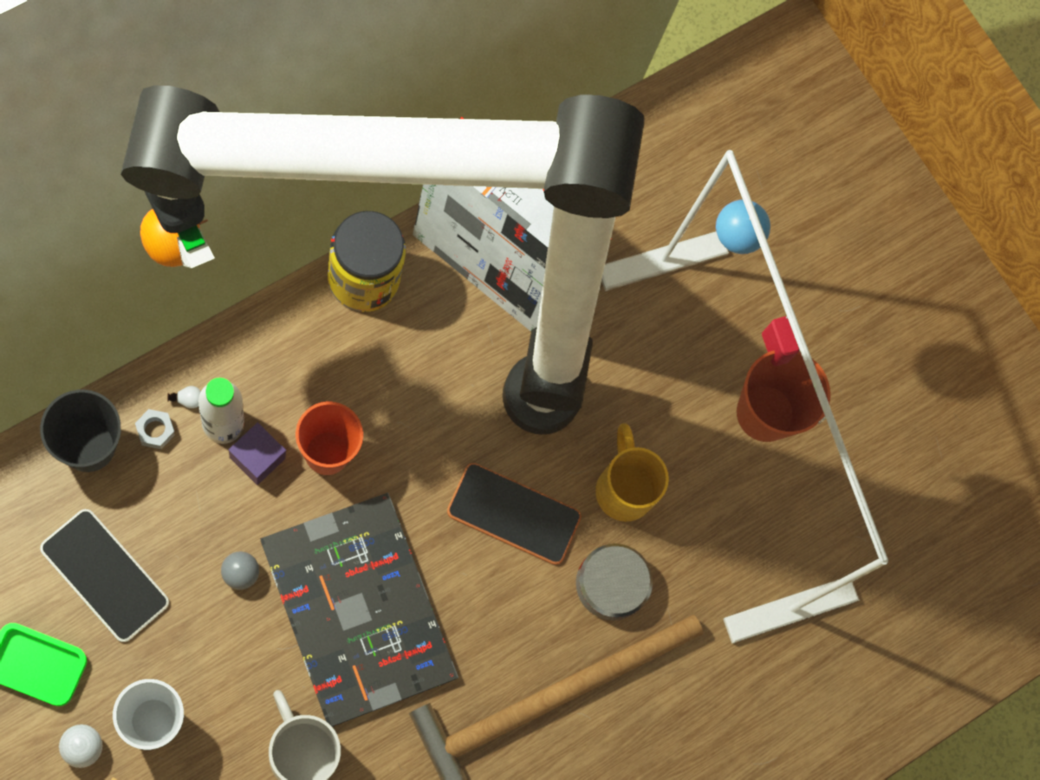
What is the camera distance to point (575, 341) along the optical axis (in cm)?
195.9

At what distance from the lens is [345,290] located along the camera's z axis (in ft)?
7.240

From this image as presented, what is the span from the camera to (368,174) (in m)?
1.604

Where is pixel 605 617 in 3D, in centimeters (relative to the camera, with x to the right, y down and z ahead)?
(9.8, 26.0, 219.8)

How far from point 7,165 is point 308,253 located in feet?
3.118

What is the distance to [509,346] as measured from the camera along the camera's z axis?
2.282 metres

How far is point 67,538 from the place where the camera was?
2.155 meters

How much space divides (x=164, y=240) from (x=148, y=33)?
8.35 inches

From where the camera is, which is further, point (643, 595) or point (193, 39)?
point (643, 595)

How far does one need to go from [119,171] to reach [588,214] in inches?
32.44

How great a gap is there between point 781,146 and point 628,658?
26.45 inches

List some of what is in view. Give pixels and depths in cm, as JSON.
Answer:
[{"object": "tray", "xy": [39, 665], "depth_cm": 212.2}]

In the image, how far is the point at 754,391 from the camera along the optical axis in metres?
2.059

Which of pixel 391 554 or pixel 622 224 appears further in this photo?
pixel 622 224

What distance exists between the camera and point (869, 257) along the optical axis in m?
2.367

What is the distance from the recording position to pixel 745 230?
198.2 centimetres

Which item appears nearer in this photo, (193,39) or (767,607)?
(193,39)

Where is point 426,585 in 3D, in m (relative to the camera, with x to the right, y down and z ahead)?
(-0.107, 0.224, 2.200)
